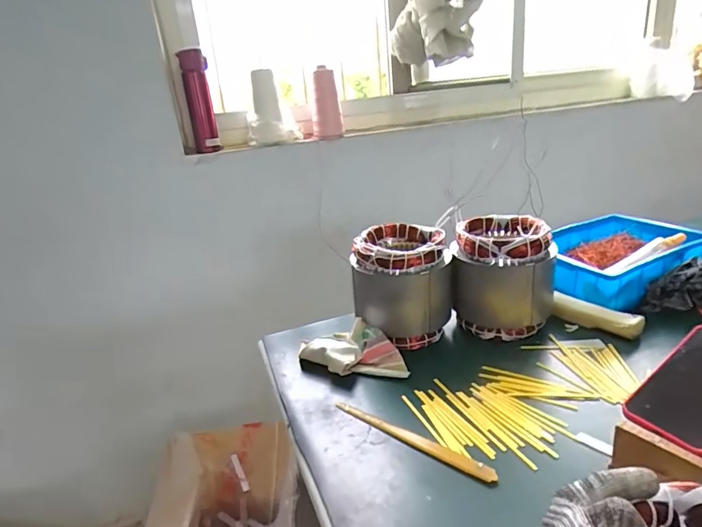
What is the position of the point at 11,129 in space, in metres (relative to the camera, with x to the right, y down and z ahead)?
(-0.886, -0.349, 1.170)

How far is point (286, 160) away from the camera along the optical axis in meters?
1.100

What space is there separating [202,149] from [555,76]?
105.4 cm

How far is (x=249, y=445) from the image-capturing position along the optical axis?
106.3 cm

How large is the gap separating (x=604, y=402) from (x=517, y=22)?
114.4cm

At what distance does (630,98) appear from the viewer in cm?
140.3

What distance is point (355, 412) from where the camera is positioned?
56.4cm

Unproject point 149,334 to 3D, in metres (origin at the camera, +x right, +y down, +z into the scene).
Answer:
(-0.571, 0.202, 1.270)

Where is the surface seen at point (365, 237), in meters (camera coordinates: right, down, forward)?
(0.022, -0.041, 0.711)

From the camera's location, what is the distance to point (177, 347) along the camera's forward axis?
49.13 inches

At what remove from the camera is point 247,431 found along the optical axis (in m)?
1.080

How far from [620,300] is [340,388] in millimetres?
459

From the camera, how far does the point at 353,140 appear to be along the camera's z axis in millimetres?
1162

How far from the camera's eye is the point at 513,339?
2.222ft

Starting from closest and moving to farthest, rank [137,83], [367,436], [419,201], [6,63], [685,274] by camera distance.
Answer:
[367,436], [685,274], [137,83], [6,63], [419,201]

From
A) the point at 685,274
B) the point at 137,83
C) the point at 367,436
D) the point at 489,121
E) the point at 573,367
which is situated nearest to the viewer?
the point at 367,436

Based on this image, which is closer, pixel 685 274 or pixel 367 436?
pixel 367 436

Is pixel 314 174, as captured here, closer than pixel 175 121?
No

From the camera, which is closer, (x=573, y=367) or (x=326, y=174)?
(x=573, y=367)

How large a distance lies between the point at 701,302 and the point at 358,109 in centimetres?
82.9

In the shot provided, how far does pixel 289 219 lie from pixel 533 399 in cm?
84.2

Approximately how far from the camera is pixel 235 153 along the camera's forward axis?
1.014 metres

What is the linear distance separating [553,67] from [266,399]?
4.160 ft
